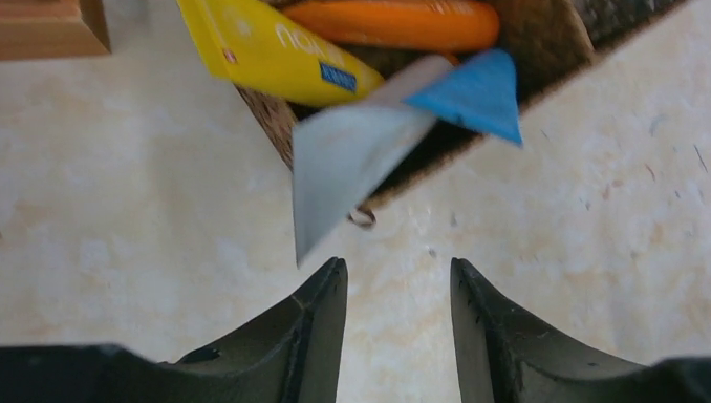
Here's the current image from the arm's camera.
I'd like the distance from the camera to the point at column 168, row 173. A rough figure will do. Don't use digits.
Ten inches.

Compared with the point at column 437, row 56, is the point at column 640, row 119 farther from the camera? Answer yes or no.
Yes.

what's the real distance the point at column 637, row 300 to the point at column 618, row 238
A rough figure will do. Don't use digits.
Two inches.

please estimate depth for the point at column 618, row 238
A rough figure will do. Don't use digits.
Thirteen inches.

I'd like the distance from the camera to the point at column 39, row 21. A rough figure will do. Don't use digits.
Eight inches.

